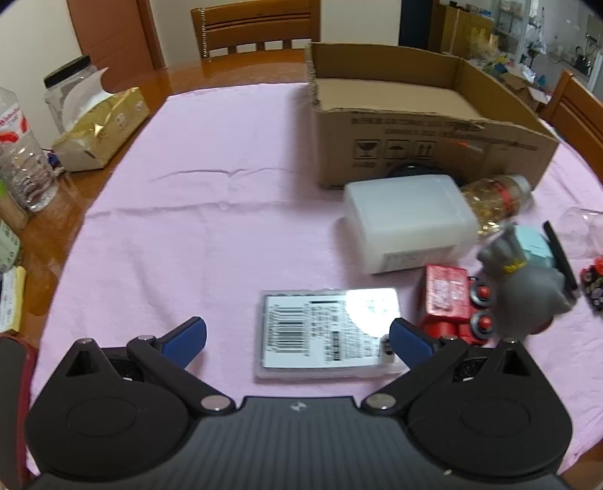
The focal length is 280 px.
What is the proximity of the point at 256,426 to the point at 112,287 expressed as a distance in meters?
0.20

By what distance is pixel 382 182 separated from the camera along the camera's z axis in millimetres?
187

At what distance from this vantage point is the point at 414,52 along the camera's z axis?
321mm

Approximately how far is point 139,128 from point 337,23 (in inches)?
75.04

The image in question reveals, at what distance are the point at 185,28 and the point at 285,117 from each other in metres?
2.08

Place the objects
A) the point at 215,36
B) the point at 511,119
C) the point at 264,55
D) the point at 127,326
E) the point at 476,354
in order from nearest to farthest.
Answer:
the point at 476,354 → the point at 127,326 → the point at 511,119 → the point at 264,55 → the point at 215,36

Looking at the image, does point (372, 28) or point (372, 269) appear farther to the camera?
point (372, 28)

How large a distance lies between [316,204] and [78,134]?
322 millimetres

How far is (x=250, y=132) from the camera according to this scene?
302 mm

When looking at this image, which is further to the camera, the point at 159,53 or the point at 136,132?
the point at 159,53

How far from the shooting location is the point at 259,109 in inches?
13.17

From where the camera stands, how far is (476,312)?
14.2 cm

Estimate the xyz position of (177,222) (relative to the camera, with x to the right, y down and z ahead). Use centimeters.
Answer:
(-10.4, -2.7, 22.8)

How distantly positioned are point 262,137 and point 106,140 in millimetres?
213

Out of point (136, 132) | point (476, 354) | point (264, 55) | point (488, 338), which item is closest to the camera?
point (476, 354)

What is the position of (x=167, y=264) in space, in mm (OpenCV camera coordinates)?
(-102, 9, 204)

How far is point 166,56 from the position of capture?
164.8cm

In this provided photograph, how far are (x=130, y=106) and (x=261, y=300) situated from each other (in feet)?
1.16

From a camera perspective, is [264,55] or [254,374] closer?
[254,374]

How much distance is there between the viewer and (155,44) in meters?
1.46

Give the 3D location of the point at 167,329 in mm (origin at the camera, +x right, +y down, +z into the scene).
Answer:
(-89, 52, 174)

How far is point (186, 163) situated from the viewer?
0.906 ft

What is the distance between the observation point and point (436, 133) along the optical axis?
7.32 inches
